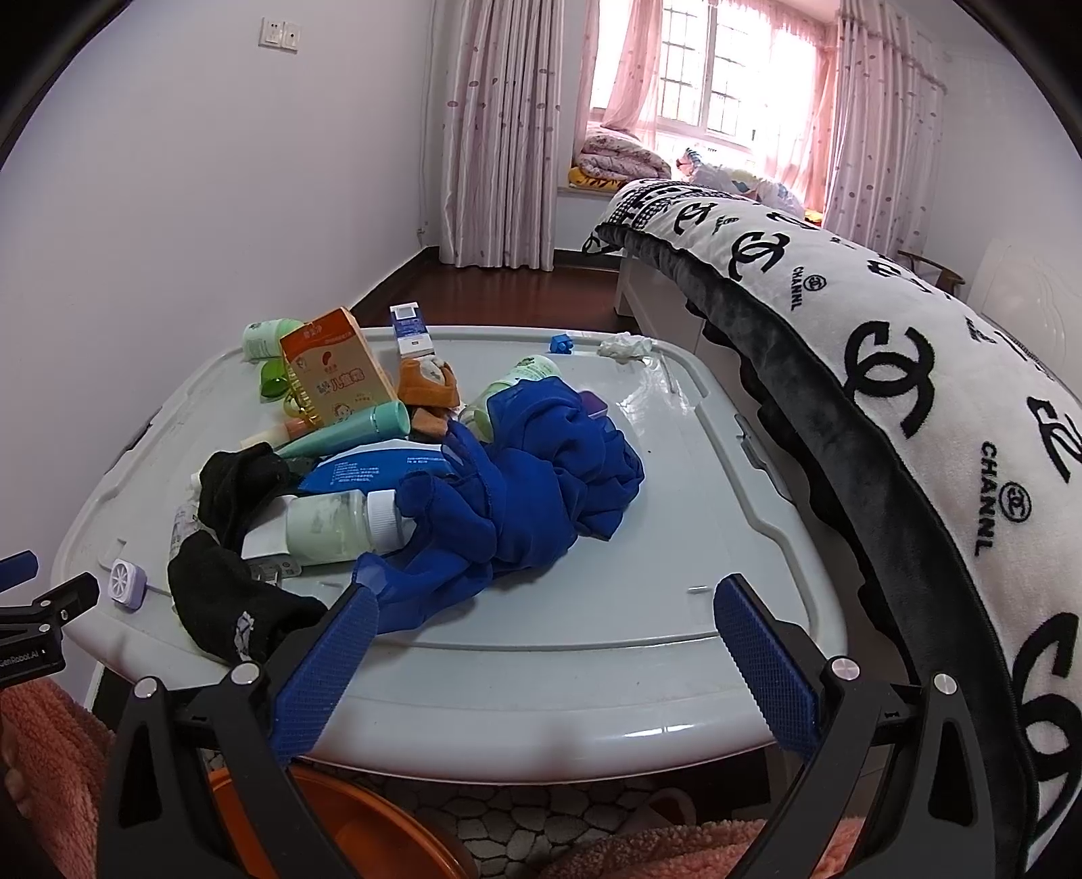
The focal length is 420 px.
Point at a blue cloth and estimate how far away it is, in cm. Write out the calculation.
Location: (558, 474)
Endpoints: (449, 424), (521, 569)
Span in the image = sqrt((521 - 449)**2 + (569 - 424)**2) = 162 px
True span ~ 9.2 cm
Depth = focal length * true span / span in the image = 420 * 9.2 / 162 = 23.9 cm
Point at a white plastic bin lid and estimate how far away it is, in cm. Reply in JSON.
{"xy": [587, 667], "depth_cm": 19.8}
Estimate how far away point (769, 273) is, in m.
0.376
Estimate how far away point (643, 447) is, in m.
0.340
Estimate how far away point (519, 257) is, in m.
1.888
